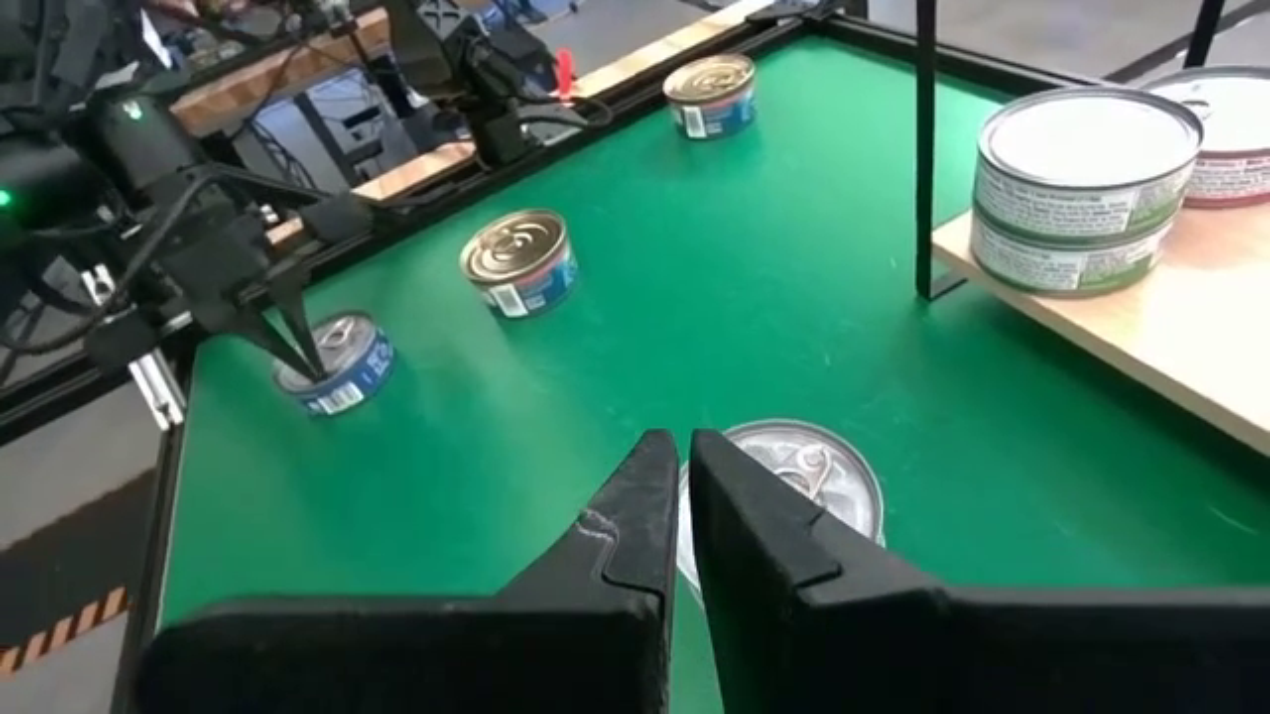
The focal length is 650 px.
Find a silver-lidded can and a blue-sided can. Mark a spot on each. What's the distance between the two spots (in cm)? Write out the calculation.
Silver-lidded can: pixel (518, 264), depth ≈ 47.8 cm
Blue-sided can: pixel (707, 88), depth ≈ 59.3 cm
Difference in the image plane ≈ 23.5 cm
Depth difference = 59.3 − 47.8 = 11.5 cm
Distance = √(difference in the image plane² + depth difference²) = √(23.5² + 11.5²) = 26.2 cm
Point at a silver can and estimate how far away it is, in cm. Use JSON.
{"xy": [1223, 92], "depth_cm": 33.1}
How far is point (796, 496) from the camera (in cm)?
8.0
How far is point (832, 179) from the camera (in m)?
0.512
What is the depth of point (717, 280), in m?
0.465
